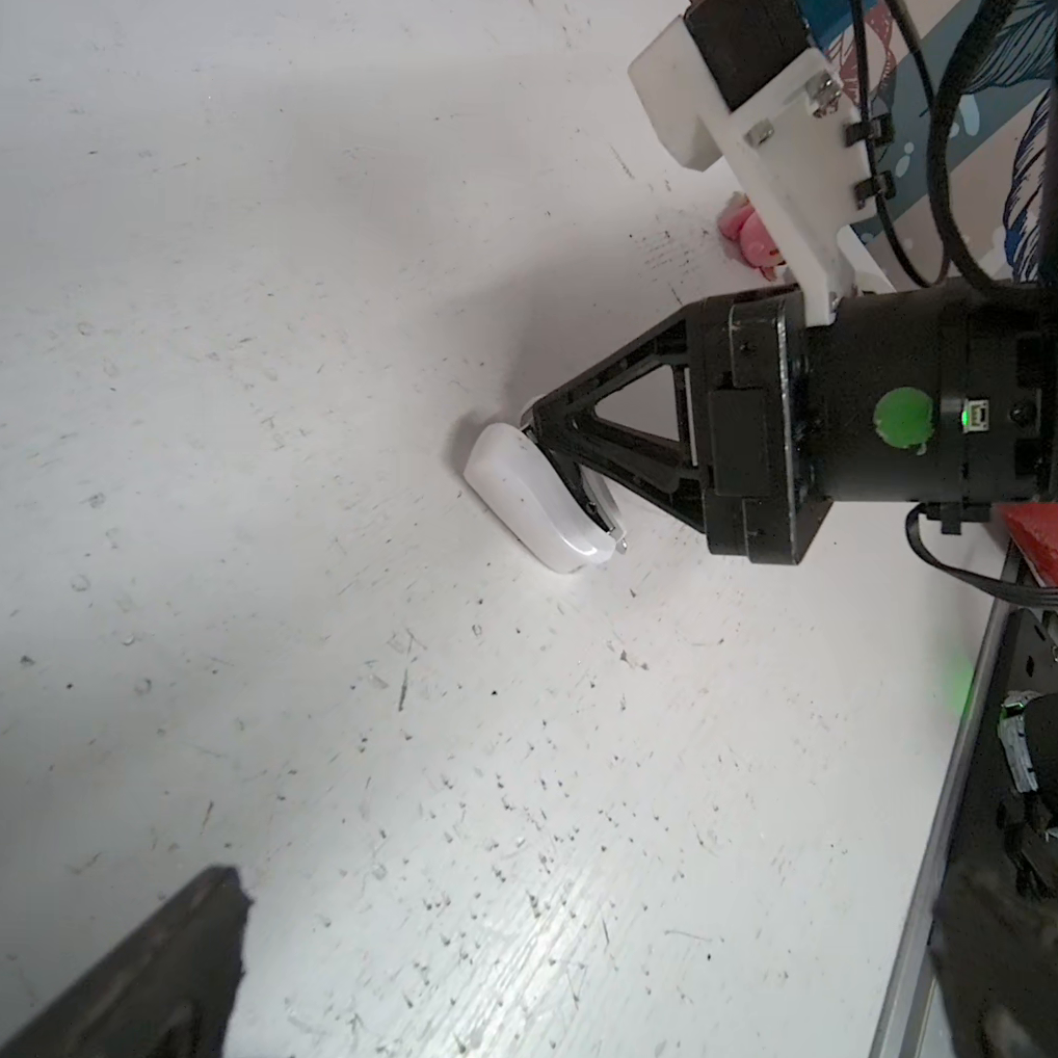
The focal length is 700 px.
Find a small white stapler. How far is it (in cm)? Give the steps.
Pixel: (535, 512)
Opposite edges: (481, 433), (610, 558)
Size in pixels = √((610 − 481)² + (558 − 433)²) = 180 px
True size ≈ 6.4 cm
Depth = focal length × true size / size in pixels = 700 × 6.4 / 180 = 24.9 cm
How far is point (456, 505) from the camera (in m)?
0.249
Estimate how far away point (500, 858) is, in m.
0.209
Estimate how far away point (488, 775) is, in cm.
21.7
